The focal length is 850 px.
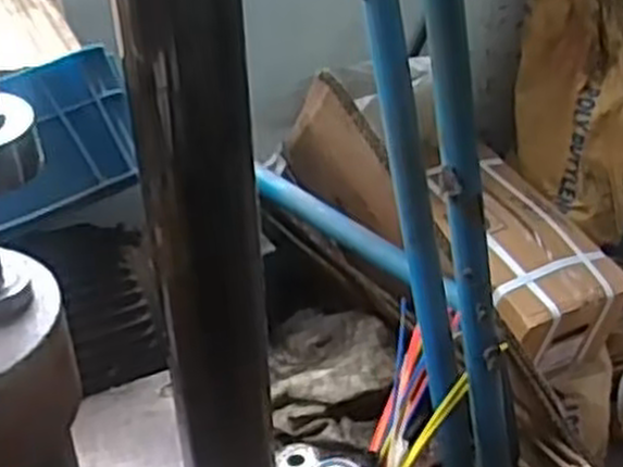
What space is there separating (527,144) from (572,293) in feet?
1.141

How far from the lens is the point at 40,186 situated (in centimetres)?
78.5

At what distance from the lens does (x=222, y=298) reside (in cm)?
55.0

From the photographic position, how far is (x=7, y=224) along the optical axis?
0.763 meters

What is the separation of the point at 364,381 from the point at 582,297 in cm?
37.3

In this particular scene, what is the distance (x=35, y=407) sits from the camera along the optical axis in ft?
1.568

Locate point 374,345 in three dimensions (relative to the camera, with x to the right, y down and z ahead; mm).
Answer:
(69, 120, 907)

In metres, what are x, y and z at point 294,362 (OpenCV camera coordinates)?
(-0.016, 0.155, 1.041)

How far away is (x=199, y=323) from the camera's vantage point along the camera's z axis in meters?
0.551

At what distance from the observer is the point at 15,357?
1.495ft

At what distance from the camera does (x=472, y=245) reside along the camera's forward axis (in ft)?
1.879

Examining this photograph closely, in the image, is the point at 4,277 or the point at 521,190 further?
the point at 521,190

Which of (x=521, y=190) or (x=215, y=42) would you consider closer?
(x=215, y=42)

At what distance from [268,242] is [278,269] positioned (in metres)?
0.037

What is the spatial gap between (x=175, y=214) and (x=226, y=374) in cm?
12.6

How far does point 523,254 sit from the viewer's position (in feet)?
3.685

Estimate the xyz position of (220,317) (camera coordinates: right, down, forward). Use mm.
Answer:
(-54, 54, 556)

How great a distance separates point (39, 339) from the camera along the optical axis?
467mm

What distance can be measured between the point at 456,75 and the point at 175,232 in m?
0.195

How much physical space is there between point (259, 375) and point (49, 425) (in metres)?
0.143
